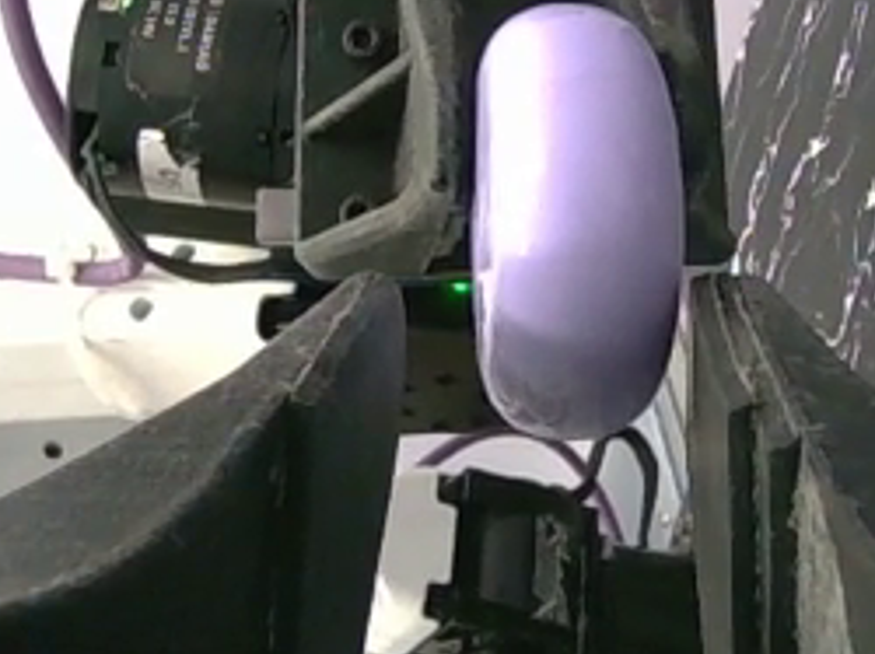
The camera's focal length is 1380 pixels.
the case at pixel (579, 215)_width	0.023 metres.
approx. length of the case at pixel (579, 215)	0.047 metres.
